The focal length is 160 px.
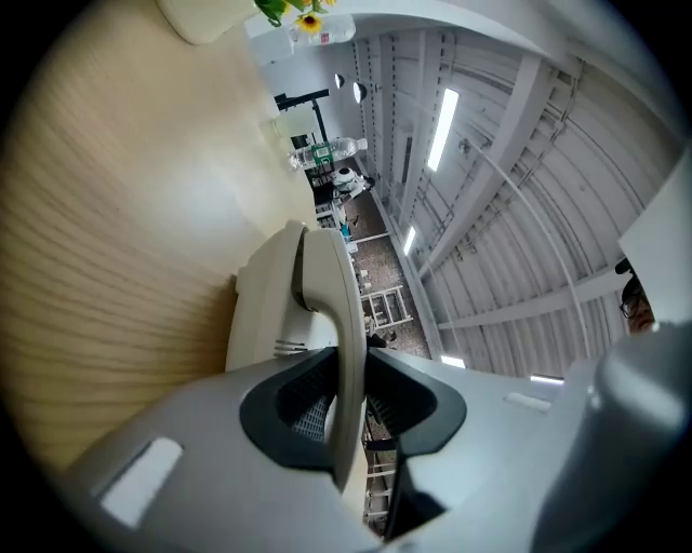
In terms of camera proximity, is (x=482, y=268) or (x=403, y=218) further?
(x=403, y=218)

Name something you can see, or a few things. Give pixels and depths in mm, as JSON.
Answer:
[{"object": "handset", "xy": [331, 302], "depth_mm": 100}]

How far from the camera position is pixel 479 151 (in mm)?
1353

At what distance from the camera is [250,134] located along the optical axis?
185mm

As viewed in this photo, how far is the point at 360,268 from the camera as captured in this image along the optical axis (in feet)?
16.10

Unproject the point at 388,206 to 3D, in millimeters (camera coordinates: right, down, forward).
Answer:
(1362, -2157, 5175)

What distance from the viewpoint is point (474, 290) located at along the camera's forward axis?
2.78 metres

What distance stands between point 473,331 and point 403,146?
460.6 cm

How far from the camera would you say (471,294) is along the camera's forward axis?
2.87m

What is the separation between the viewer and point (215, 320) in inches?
3.71

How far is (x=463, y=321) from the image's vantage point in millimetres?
2995

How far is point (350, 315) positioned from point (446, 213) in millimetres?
3886

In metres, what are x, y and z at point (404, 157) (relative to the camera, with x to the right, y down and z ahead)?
(1.447, -2.908, 3.538)

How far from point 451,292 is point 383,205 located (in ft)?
11.18

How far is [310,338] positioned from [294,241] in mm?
75

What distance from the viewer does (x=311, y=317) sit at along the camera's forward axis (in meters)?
0.12

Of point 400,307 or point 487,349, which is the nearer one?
point 487,349
